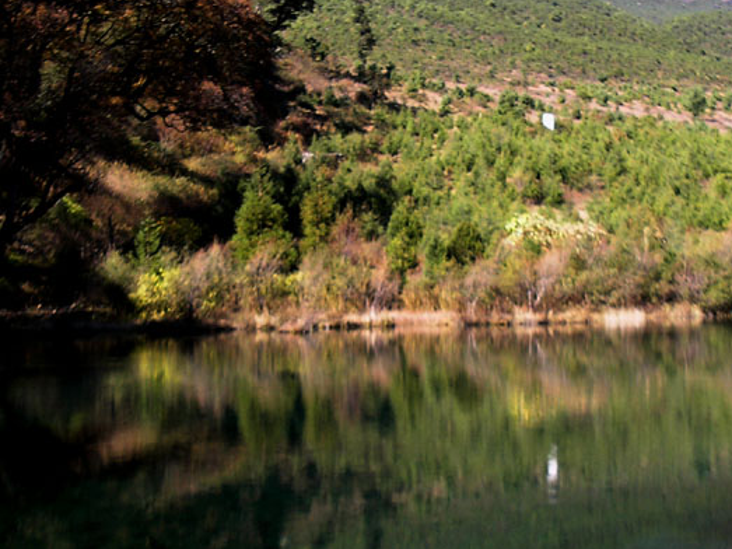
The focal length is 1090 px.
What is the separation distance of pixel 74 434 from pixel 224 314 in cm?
1372

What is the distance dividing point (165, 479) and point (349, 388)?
5840 millimetres

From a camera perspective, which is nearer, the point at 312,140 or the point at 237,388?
the point at 237,388

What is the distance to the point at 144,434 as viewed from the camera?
384 inches

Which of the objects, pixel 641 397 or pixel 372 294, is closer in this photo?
pixel 641 397

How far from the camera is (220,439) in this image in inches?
382

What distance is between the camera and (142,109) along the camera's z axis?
2639 centimetres

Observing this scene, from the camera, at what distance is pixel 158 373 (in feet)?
49.1

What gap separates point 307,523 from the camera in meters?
6.71

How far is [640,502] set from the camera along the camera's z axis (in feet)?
23.8

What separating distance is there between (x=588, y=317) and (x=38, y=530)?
21107 millimetres

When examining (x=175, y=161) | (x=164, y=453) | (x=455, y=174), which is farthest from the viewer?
(x=455, y=174)

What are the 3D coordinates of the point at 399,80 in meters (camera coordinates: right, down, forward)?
(1.43, -8.24, 46.43)

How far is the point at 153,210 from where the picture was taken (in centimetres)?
2700

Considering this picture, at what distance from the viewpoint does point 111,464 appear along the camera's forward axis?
8408 millimetres

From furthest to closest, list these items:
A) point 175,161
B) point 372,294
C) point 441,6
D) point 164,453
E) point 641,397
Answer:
point 441,6
point 175,161
point 372,294
point 641,397
point 164,453

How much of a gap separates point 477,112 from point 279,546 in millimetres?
38649

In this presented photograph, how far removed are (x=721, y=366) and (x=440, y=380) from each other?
443cm

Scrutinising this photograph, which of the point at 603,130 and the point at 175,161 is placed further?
the point at 603,130

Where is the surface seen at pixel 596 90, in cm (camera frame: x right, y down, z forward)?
(1060, -845, 5021)

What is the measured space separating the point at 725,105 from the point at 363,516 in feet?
159

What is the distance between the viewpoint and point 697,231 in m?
30.0

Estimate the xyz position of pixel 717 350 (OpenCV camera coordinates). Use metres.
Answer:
(5.94, 1.29, 18.56)
